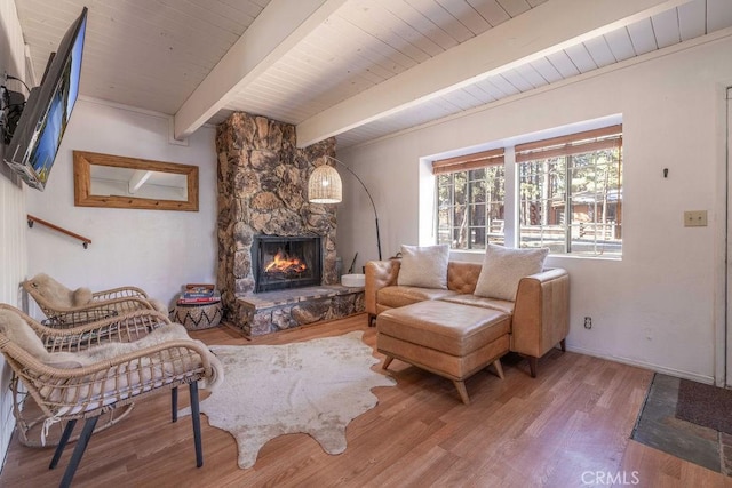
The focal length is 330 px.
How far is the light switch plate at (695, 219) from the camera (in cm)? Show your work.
Edge pixels: (683, 219), (707, 219)
Physical span ≈ 16.7 cm
Span in pixels = 707 - 683 = 24 px
Depth = focal length * physical span / span in pixels = 330 * 16.7 / 24 = 229.6 cm
